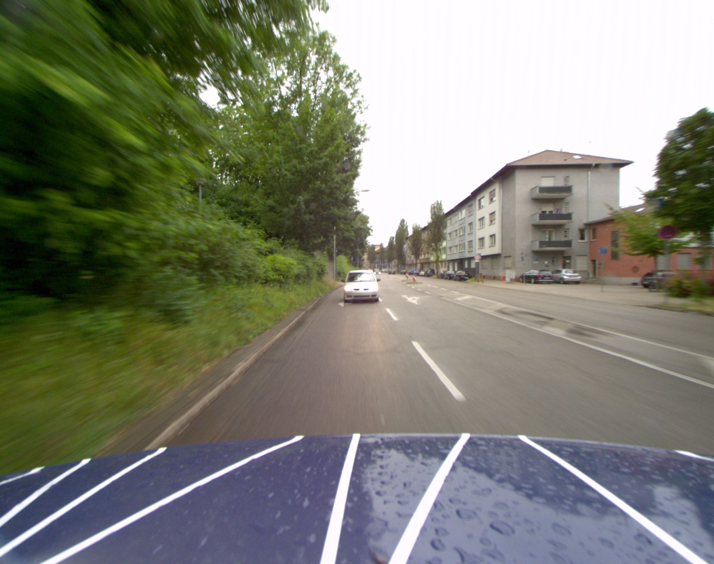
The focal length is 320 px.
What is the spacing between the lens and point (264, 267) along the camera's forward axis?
44.7 feet

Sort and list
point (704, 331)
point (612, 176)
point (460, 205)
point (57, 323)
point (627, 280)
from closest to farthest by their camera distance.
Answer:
point (57, 323) < point (704, 331) < point (627, 280) < point (612, 176) < point (460, 205)

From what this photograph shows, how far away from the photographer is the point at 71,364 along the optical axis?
3346 mm

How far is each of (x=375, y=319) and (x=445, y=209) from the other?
180ft

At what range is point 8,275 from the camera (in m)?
4.08

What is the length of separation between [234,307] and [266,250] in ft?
27.8

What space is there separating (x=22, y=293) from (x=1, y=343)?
882 millimetres

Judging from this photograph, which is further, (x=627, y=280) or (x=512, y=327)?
(x=627, y=280)

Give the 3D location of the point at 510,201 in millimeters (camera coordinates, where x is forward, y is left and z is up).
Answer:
(38138, -18174, 9612)

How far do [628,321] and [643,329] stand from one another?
1.55 metres

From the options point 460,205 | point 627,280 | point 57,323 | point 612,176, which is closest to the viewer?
point 57,323

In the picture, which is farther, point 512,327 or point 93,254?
point 512,327

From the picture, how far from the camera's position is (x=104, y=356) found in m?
4.08

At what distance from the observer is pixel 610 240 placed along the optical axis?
3291 cm

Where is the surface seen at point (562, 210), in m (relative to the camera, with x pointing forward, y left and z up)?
(35.92, -22.97, 7.98)

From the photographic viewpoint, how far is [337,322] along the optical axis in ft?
34.1

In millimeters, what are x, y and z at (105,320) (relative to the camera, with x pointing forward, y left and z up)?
(4638, 3589, -552)

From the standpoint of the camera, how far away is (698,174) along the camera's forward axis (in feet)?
36.8

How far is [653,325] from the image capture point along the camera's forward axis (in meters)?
9.51

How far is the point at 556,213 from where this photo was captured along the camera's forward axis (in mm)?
36016

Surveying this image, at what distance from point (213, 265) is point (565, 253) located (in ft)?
127

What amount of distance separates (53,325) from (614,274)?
135 feet
